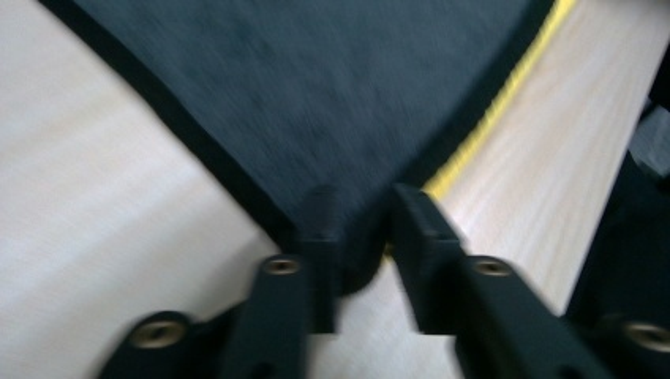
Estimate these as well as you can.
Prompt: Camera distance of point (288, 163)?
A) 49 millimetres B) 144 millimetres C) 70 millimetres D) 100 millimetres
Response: B)

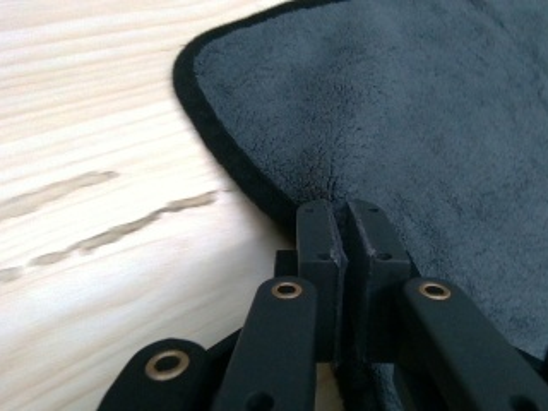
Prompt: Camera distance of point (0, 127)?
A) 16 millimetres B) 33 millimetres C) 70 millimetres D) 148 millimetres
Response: D)

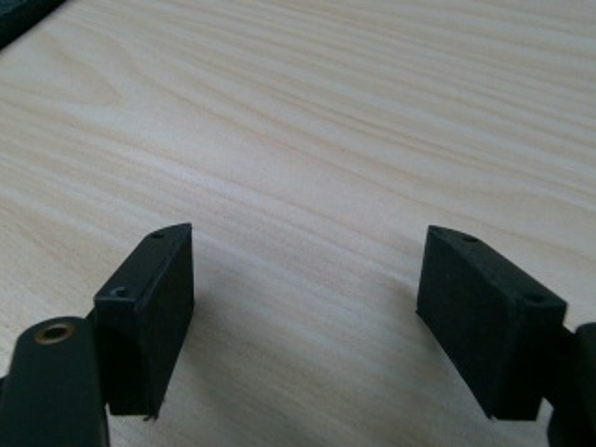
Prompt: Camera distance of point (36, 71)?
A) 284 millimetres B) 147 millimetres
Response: B)

